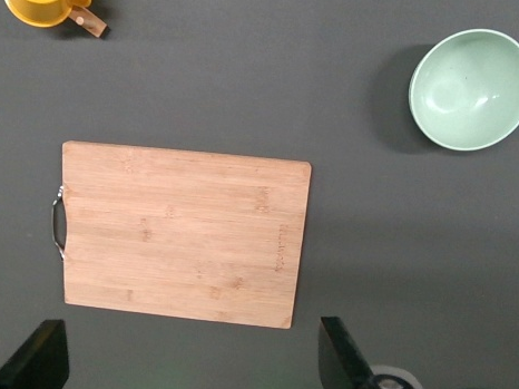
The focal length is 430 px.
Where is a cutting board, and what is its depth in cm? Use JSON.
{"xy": [179, 233], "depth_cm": 59.0}
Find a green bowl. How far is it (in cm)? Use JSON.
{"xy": [471, 88], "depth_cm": 52.4}
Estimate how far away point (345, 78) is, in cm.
54.3
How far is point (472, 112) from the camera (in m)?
0.524
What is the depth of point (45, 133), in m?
0.589
